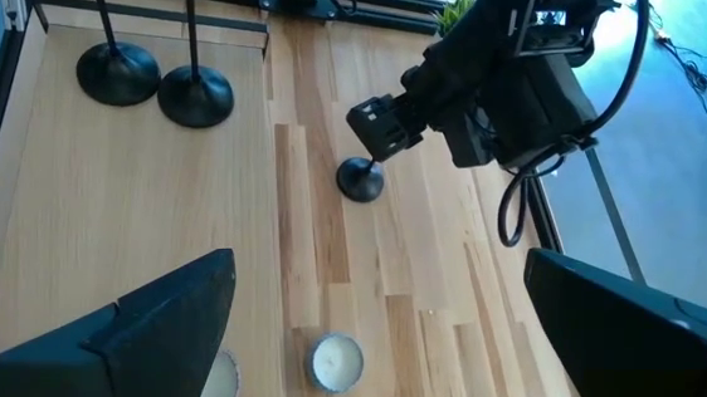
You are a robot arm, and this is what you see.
The spot at (560, 192) is how far from the camera? 193.4cm.
The spot at (692, 78) is how far from the camera? 273.2cm.
The spot at (511, 249) is how far from the camera? 62.2cm.
